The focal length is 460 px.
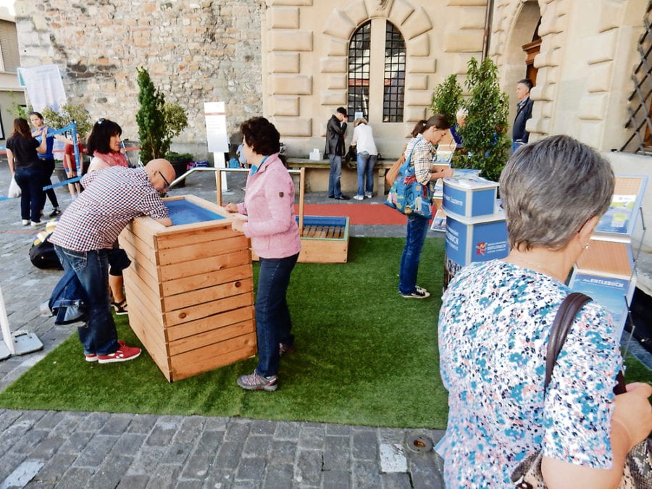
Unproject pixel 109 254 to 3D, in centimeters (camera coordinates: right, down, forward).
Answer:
(-184, 9, 395)

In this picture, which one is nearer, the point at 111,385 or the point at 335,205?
the point at 111,385

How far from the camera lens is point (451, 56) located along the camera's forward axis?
1080 cm

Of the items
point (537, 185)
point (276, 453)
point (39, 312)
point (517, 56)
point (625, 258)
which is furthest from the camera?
point (517, 56)

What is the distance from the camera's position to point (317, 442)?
3057 millimetres

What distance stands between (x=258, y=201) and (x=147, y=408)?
5.68 feet

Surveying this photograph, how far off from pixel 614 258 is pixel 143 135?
1069cm

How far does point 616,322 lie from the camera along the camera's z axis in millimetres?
3578

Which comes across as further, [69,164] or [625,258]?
[69,164]

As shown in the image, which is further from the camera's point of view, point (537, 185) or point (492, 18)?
point (492, 18)

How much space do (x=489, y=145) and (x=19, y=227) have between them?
27.0 ft

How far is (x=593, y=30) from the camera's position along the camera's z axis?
6113 mm

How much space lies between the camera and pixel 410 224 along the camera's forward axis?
4941 mm

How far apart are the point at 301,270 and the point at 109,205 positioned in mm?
2981

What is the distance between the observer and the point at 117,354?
158 inches

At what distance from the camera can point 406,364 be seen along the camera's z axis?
3975 mm

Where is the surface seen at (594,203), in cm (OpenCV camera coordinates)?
(68, -10, 118)

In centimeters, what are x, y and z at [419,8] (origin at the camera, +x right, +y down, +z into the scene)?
(212, -539, 1059)

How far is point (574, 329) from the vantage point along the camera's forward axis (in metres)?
1.00

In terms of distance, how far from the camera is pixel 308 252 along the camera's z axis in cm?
638

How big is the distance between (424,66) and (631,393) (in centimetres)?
1081

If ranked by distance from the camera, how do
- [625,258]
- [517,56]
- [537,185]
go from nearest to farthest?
[537,185] < [625,258] < [517,56]

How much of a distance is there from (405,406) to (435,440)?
398 mm
